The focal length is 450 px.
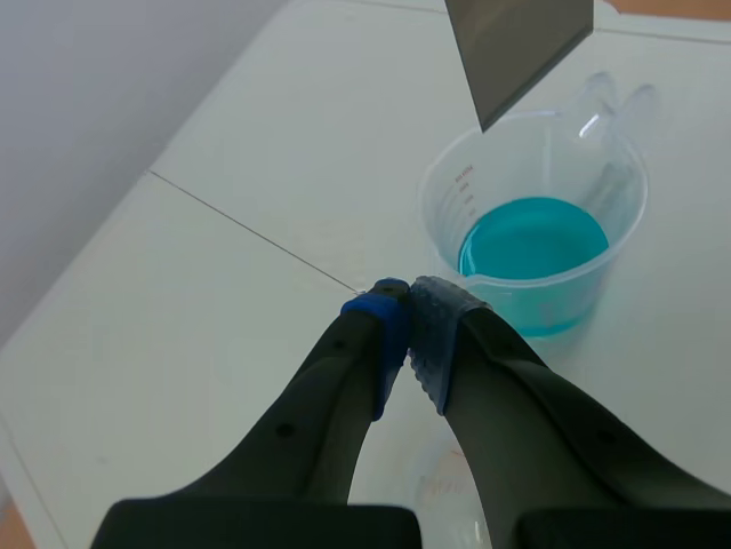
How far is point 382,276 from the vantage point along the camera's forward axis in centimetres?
30.4

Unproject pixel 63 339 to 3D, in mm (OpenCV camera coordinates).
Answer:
(-275, 50, 399)

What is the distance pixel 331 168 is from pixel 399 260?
0.113 metres

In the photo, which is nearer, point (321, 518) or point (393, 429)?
point (321, 518)

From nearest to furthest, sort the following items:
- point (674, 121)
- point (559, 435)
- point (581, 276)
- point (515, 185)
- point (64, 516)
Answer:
point (559, 435)
point (581, 276)
point (515, 185)
point (674, 121)
point (64, 516)

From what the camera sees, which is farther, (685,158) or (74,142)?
(74,142)

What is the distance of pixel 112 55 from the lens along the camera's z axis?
523mm

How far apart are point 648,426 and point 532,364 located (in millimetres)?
172

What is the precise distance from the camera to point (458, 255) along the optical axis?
0.251 metres

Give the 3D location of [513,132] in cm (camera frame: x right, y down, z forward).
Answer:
(7.2, -7.6, 22.5)

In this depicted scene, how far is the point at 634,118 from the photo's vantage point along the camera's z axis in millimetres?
285

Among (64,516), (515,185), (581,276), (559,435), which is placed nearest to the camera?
(559,435)

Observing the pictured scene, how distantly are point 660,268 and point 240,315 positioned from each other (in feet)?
0.898

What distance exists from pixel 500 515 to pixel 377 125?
0.335 meters

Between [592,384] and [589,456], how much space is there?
0.189 m

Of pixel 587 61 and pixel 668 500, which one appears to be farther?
pixel 587 61

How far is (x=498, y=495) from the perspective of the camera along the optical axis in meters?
0.085

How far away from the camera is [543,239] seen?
243mm

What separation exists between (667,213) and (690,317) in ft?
0.206

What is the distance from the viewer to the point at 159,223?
0.421m

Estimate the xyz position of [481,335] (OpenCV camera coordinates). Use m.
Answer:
(0.024, 0.011, 0.094)

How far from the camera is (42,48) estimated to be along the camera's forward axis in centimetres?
47.3

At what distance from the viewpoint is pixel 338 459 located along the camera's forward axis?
0.257 ft
